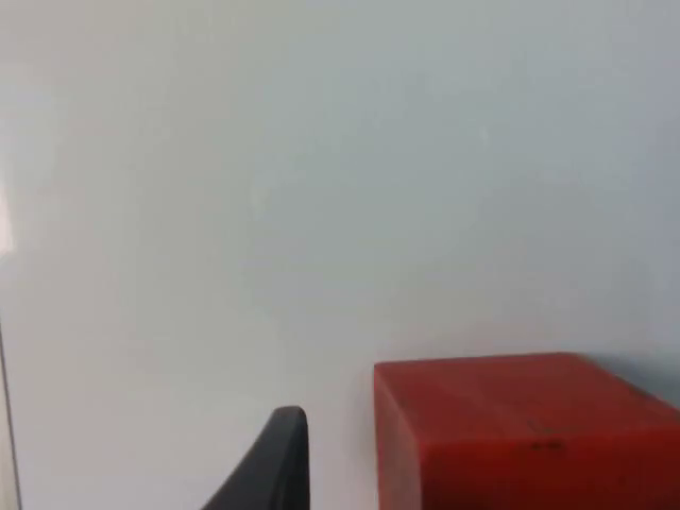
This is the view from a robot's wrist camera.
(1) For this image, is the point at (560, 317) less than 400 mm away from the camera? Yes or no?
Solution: yes
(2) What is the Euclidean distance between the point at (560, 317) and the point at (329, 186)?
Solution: ~74 mm
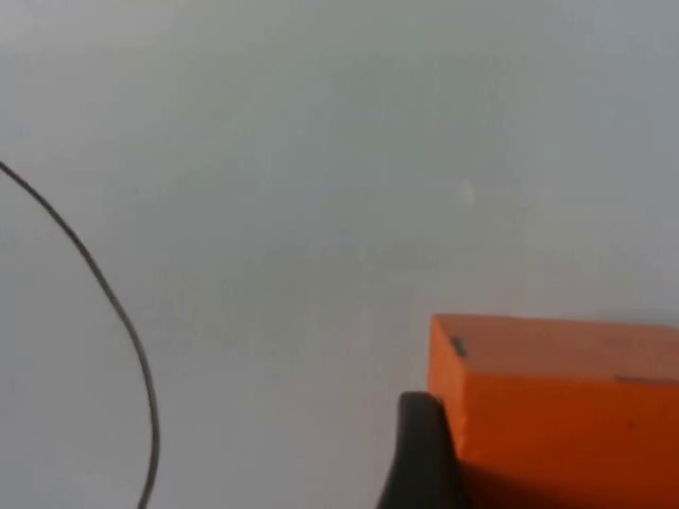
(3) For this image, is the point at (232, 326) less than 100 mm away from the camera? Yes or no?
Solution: no
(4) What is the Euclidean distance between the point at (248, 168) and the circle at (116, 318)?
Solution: ~58 mm
